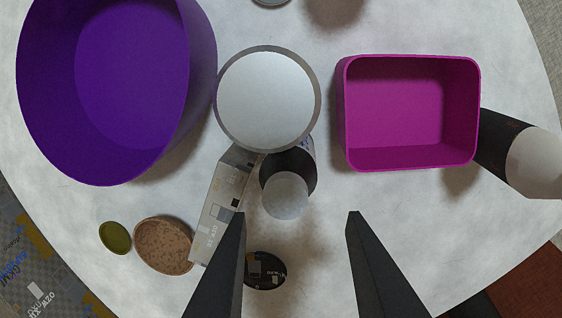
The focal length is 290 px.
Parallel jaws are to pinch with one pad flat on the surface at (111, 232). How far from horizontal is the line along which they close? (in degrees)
90°
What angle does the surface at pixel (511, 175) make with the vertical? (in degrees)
0°
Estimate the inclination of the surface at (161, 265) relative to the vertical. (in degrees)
20°
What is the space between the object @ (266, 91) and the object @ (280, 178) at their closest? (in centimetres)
0.8 cm
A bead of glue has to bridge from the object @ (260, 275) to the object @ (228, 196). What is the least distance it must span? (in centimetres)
2.8 cm
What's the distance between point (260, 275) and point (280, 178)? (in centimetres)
22.5 cm
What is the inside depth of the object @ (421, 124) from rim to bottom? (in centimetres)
6.4 cm
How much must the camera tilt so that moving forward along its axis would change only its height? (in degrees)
19°
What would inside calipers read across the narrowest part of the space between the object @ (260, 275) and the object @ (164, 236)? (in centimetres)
5.2 cm
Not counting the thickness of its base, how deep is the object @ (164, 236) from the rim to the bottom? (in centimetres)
3.1 cm
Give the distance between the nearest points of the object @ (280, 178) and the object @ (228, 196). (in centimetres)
1.1 cm
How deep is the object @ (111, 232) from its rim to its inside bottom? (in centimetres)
0.8 cm
